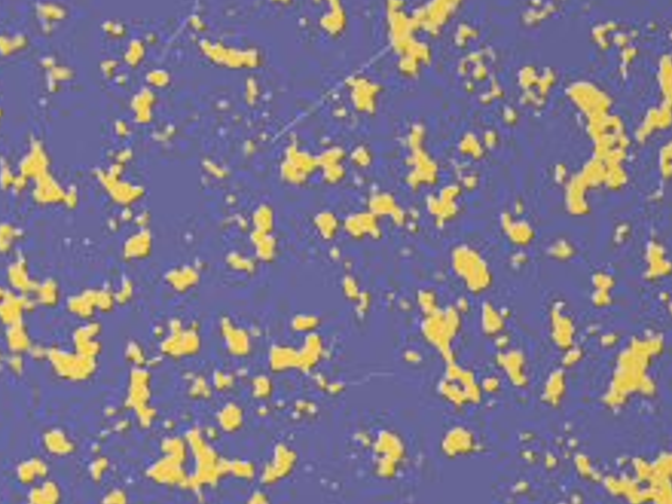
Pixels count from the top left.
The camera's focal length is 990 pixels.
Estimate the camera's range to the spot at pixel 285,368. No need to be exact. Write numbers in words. eighteen centimetres
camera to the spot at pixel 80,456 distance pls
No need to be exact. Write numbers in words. sixteen centimetres
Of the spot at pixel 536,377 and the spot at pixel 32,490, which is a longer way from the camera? the spot at pixel 536,377
